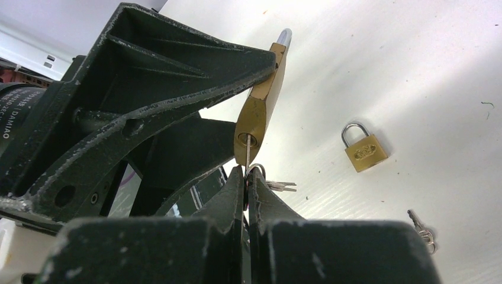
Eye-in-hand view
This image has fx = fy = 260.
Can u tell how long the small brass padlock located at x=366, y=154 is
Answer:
5.9 centimeters
